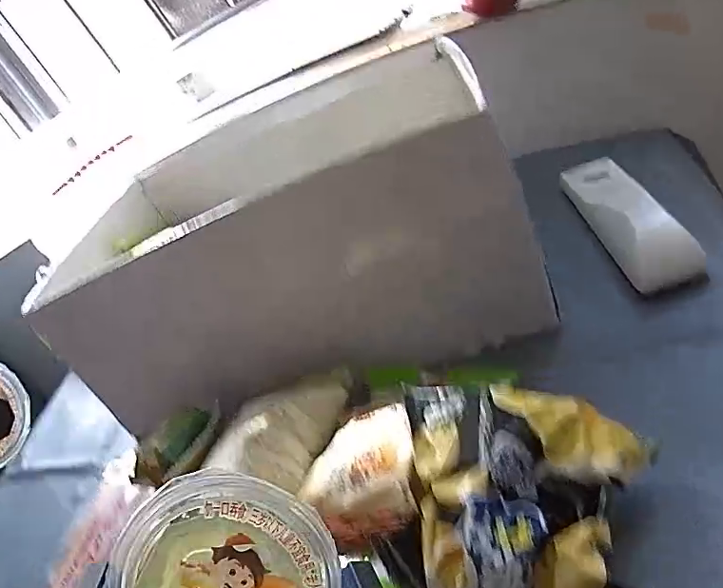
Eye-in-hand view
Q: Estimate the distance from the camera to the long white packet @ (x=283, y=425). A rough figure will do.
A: The z-distance from the camera to the long white packet @ (x=283, y=425) is 10 in.
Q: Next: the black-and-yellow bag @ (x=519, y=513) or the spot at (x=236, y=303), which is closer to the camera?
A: In the depth comparison of the black-and-yellow bag @ (x=519, y=513) and the spot at (x=236, y=303), the closer one is the black-and-yellow bag @ (x=519, y=513).
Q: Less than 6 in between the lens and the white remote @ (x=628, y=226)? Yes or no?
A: no
